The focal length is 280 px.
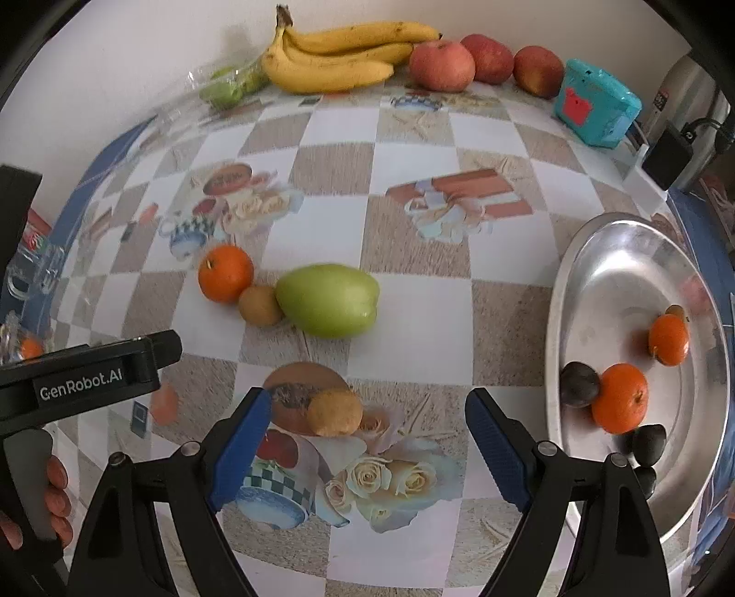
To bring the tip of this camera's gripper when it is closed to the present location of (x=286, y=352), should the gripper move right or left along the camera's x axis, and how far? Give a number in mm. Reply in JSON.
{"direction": "left", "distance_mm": 46}

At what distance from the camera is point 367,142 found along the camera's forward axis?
203 mm

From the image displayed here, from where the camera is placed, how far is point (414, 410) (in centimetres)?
13.7

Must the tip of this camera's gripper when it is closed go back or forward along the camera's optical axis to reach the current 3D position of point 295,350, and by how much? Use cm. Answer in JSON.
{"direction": "forward", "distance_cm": 2.5}

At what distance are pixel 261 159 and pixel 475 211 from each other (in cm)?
18.6

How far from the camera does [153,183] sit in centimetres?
23.1

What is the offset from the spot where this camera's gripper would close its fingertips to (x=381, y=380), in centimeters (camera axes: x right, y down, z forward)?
(0.7, -0.3, 1.5)

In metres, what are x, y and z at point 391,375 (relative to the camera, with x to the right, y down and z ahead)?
(0.013, 0.031, 0.144)

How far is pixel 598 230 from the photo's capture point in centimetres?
12.4

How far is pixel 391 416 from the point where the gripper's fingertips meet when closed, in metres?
0.021

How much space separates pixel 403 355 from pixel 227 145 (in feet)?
0.890

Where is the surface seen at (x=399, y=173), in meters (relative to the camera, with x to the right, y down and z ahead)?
(0.025, -0.105, 0.188)

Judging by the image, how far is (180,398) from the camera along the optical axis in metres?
0.150

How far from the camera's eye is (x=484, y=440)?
90 mm

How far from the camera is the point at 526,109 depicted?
0.215 meters

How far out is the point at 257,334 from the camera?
15.9cm

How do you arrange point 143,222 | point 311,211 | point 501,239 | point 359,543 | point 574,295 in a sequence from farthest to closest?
1. point 143,222
2. point 311,211
3. point 501,239
4. point 574,295
5. point 359,543

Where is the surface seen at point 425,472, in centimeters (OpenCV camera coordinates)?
(3.0, 8.0, 12.5)

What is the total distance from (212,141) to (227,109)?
8.8 centimetres

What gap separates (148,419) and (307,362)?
0.432 feet

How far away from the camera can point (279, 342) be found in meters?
0.156

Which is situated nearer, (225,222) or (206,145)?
(225,222)

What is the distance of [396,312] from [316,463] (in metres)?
0.093

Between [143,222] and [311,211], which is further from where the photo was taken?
[143,222]

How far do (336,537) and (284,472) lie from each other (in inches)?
1.82

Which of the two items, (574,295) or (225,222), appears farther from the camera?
(225,222)

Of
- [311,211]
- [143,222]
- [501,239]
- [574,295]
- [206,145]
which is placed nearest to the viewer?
[574,295]
